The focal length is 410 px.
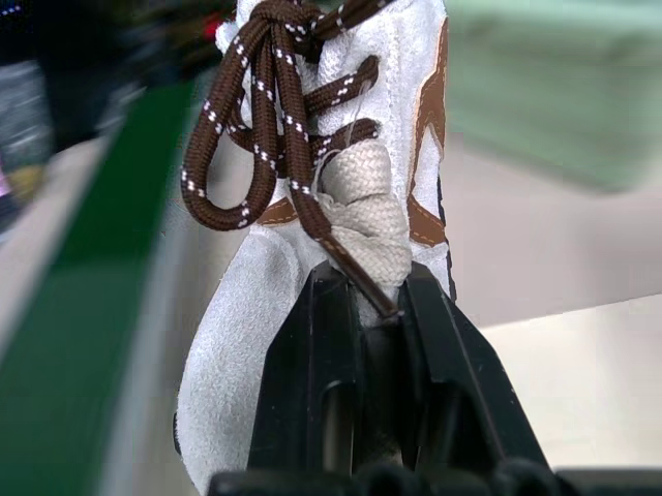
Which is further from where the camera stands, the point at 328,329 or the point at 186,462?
the point at 186,462

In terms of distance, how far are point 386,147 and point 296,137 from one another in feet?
0.065

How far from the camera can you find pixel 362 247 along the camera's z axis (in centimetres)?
7.5

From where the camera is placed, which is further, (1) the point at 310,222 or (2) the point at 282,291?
(2) the point at 282,291

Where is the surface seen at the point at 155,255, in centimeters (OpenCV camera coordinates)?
(-11.2, 0.5, 26.5)

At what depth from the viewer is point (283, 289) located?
9.7cm

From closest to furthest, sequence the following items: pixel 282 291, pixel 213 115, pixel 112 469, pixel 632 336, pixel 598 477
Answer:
pixel 598 477 → pixel 213 115 → pixel 282 291 → pixel 112 469 → pixel 632 336

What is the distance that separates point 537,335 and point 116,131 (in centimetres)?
43.3

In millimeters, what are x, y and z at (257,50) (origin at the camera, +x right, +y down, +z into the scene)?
(-13, -37, 75)

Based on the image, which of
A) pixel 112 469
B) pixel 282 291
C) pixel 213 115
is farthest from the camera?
pixel 112 469

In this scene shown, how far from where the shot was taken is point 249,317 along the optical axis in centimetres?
9.5

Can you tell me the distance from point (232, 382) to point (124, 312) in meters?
0.171

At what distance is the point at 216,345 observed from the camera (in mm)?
92

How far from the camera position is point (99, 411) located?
7.31 inches

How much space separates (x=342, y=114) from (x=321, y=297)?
3.7 cm

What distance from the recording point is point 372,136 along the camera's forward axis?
83mm

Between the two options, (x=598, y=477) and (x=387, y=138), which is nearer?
(x=598, y=477)

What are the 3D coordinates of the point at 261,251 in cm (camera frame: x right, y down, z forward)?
(-1.7, 0.1, 10.2)

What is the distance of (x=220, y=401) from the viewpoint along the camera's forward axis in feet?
0.285

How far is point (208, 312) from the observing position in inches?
3.89

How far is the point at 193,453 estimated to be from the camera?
85mm

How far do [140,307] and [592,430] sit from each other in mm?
254

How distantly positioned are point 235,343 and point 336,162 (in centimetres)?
4.6
